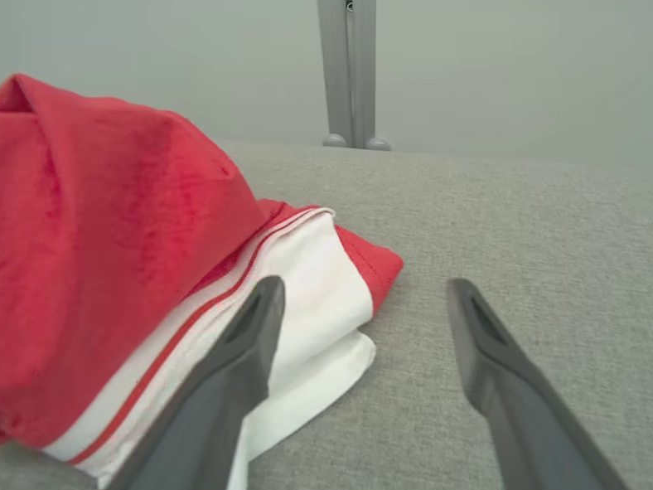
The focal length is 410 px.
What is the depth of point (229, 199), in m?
0.185
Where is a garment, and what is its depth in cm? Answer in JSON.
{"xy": [68, 264], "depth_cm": 13.2}
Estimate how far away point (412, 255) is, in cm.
23.7
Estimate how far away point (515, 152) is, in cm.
61.3
